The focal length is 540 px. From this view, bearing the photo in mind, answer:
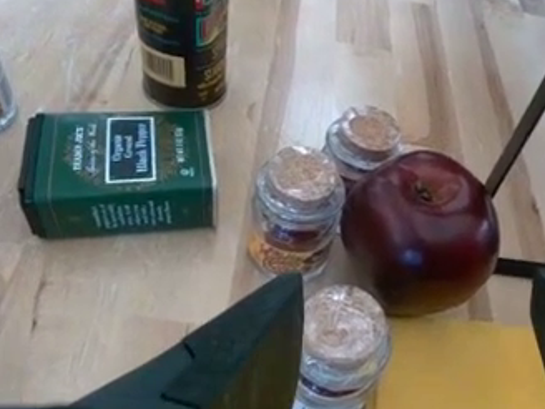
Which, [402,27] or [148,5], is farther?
[402,27]

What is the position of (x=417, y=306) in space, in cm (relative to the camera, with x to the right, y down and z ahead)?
(6.1, 4.3, 22.0)

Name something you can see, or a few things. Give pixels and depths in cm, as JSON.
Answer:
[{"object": "dark red apple", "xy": [419, 233], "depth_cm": 20.5}, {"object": "green box", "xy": [117, 173], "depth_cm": 25.6}]

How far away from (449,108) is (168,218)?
0.686 ft

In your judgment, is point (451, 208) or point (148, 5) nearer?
point (451, 208)

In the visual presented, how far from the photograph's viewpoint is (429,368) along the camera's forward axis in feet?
0.76

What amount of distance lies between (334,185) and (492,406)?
0.392ft

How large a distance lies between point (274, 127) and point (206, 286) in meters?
0.12

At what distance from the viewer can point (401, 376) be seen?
228 millimetres

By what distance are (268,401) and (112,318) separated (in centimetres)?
17.7

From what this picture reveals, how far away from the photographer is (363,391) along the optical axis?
0.641ft

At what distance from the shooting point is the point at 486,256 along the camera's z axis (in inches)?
8.12

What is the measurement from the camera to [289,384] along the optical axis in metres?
0.10

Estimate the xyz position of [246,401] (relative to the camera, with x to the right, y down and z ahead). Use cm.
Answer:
(-0.3, 2.7, 7.4)

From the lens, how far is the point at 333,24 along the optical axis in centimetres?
41.2

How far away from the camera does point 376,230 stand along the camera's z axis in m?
0.22

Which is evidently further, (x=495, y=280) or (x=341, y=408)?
(x=495, y=280)

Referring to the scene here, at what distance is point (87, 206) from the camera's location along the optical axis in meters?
0.25
